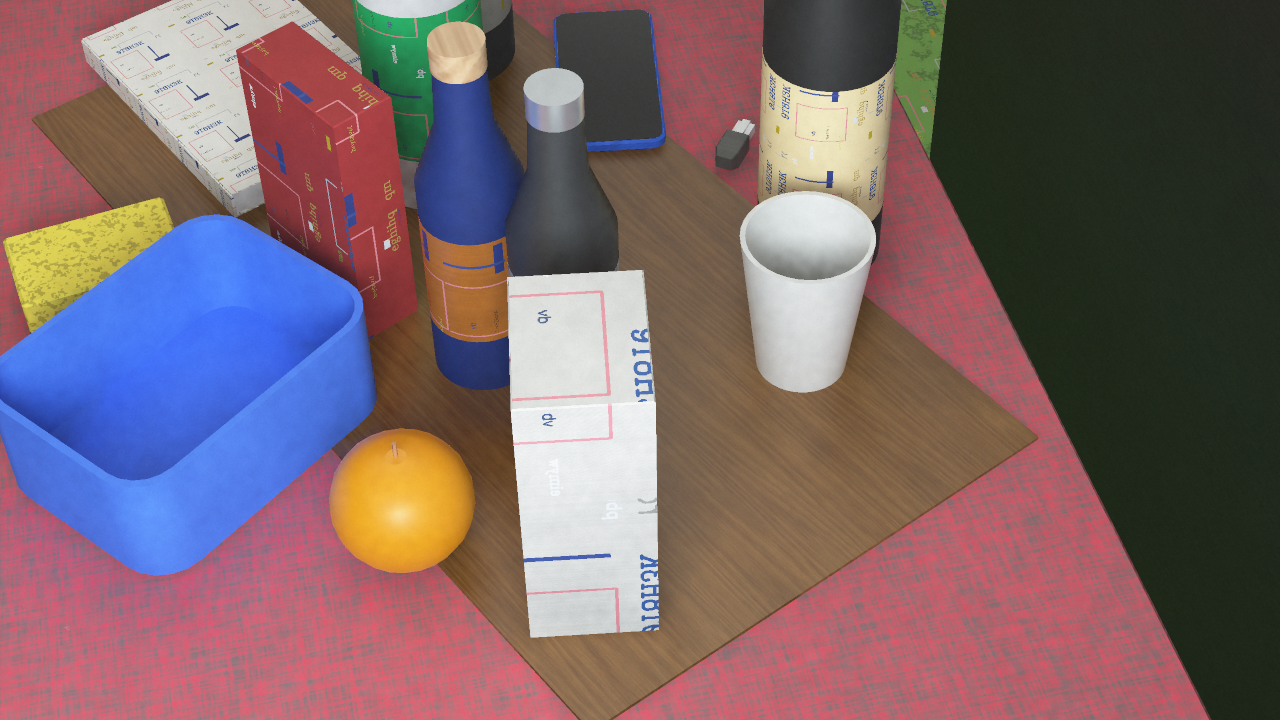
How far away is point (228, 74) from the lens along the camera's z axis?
1.408 meters

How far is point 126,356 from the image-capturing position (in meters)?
1.235

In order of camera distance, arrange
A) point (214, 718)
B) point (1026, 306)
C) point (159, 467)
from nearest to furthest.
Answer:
point (214, 718)
point (159, 467)
point (1026, 306)

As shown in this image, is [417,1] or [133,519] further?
[417,1]

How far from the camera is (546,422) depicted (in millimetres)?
990

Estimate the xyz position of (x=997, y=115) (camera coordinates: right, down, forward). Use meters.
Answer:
(0.301, -0.206, 1.787)

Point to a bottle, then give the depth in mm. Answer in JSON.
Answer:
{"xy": [466, 212], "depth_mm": 1133}

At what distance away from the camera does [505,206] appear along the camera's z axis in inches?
44.90

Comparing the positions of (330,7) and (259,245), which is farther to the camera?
(330,7)

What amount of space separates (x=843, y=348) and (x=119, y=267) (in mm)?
431

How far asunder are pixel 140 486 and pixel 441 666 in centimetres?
18.0

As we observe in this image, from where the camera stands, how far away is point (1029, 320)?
1.799m

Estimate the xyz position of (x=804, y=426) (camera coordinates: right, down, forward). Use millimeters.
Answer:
(94, 38, 1210)

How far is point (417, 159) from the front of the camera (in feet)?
4.301

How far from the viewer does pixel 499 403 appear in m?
1.225

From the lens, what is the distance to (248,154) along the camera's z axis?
135.2 centimetres

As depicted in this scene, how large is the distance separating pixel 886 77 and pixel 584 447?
32.0 cm

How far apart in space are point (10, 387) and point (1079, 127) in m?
0.833
